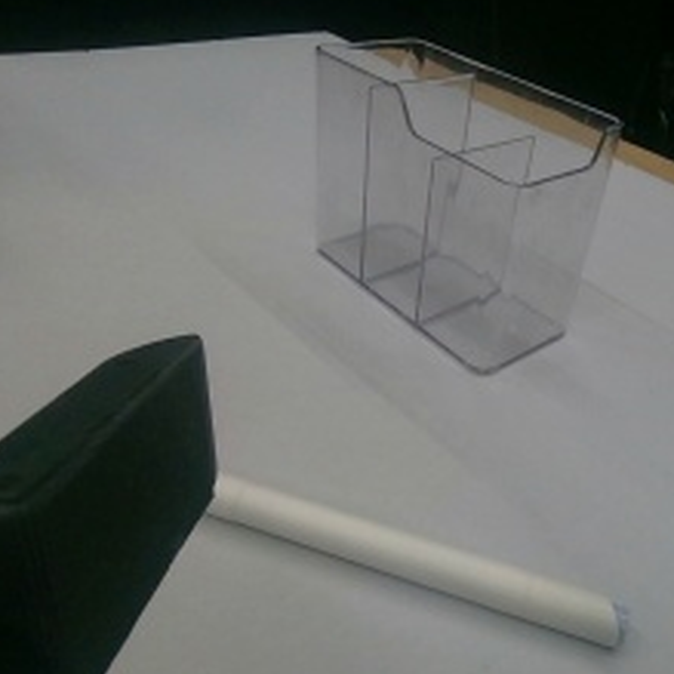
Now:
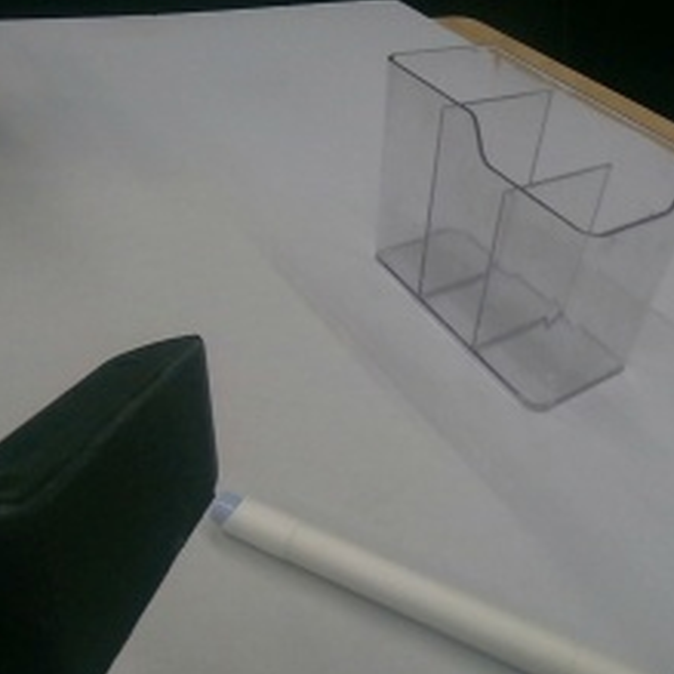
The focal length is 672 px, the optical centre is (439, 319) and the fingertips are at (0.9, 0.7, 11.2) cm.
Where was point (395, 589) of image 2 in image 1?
[350, 537]
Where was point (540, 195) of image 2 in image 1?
[468, 158]
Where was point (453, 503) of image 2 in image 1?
[406, 461]
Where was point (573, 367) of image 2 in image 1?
[515, 334]
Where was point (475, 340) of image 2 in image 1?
[418, 316]
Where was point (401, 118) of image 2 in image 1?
[332, 104]
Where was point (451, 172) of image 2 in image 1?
[382, 151]
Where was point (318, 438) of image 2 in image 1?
[268, 413]
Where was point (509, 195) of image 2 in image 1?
[439, 161]
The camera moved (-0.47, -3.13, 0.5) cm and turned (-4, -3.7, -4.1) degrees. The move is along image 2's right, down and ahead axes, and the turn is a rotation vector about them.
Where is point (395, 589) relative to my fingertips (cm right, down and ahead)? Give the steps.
Same point in image 1: (350, 537)
Lens distortion: small
Corrected for the turn = (350, 537) rotated by (4, 3.7, 4.1) degrees = (382, 480)
Disparity in y = 480 - 589 = -109 px
Pixels from centre = 480 - 319 = 161 px
Depth = (focal length * move down - pixels from centre * move ahead) / disparity = (672 * (-3.13) - 161 * 0.5) / (-109) = (-2103.36 - 80.5) / (-109) = -2183.86 / (-109) = 20.0 cm
Right of the camera = (x - centre x) * depth / focal length = (395 - 439) * 20.0 / 672 = -1.3 cm
Down from the camera = (y - centre y) * depth / focal length = (589 - 319) * 20.0 / 672 = 8.0 cm
From the fingertips = (right, down, depth) - fingertips = (-1.3, 8.0, 20.0) - (0.9, 0.7, 11.2) = (-2.2, 7.3, 8.8) cm
Between the fingers? no
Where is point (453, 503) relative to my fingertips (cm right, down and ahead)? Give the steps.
Same point in image 1: (406, 461)
Lens distortion: small
Corrected for the turn = (406, 461) rotated by (4, 3.7, 4.1) degrees = (441, 411)
Disparity in y = 411 - 503 = -92 px
Pixels from centre = 411 - 319 = 92 px
Depth = (focal length * move down - pixels from centre * move ahead) / disparity = (672 * (-3.13) - 92 * 0.5) / (-92) = (-2103.36 - 46) / (-92) = -2149.36 / (-92) = 23.4 cm
Right of the camera = (x - centre x) * depth / focal length = (453 - 439) * 23.4 / 672 = 0.5 cm
Down from the camera = (y - centre y) * depth / focal length = (503 - 319) * 23.4 / 672 = 6.4 cm
From the fingertips = (right, down, depth) - fingertips = (0.5, 6.4, 23.4) - (0.9, 0.7, 11.2) = (-0.4, 5.7, 12.2) cm
Between the fingers? no
